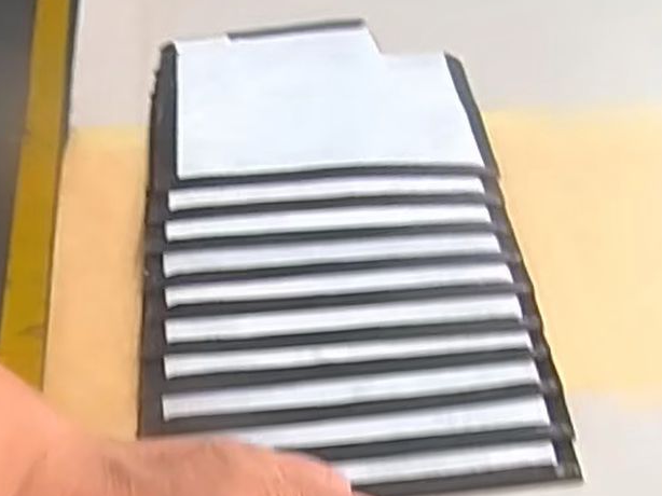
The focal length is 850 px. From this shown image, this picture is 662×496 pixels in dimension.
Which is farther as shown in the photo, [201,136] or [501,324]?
[201,136]

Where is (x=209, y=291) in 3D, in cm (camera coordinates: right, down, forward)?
(-5.3, 1.9, 37.6)

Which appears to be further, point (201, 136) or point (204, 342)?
point (201, 136)

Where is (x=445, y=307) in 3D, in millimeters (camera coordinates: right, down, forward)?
(51, 27, 376)

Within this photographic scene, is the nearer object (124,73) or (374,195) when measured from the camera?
(374,195)

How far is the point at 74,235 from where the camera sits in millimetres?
402

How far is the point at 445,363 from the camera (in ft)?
1.180

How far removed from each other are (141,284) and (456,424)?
0.490ft

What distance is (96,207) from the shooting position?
416 mm

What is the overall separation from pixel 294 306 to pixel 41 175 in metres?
1.191

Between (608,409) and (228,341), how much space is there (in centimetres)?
16.3

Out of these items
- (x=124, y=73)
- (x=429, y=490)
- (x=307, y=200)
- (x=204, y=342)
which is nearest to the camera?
(x=429, y=490)

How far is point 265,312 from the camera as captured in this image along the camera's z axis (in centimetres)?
37.2

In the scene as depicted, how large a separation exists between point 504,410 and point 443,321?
0.157ft

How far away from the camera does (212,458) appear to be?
274mm

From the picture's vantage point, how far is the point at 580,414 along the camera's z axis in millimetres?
349

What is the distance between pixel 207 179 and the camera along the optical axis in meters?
0.417

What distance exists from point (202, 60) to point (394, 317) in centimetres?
20.7

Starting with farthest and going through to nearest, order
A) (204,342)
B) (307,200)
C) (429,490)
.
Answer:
(307,200) → (204,342) → (429,490)

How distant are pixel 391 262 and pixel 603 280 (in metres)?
0.131

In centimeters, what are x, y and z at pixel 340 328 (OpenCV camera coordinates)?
(0.4, 3.5, 36.8)

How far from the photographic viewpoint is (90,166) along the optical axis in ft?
1.413

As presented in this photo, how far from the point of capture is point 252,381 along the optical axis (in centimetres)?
35.1
